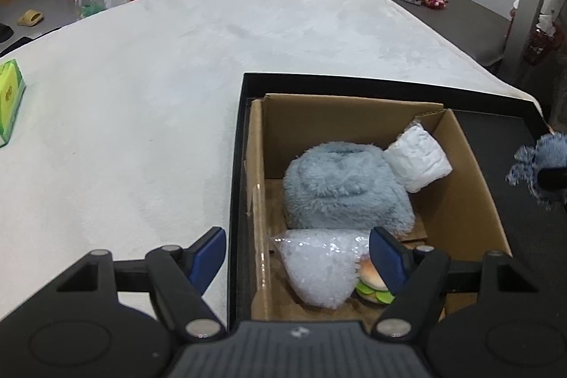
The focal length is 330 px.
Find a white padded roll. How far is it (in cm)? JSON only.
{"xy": [418, 159], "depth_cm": 22.5}
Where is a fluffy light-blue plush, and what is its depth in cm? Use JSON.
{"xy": [341, 187], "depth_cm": 20.7}
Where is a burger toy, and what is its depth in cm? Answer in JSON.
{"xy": [372, 286], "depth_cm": 20.8}
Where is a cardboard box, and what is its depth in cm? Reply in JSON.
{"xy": [473, 166], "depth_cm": 21.1}
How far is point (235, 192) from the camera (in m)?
0.257
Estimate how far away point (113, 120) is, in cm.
33.9
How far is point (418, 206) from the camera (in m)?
0.283
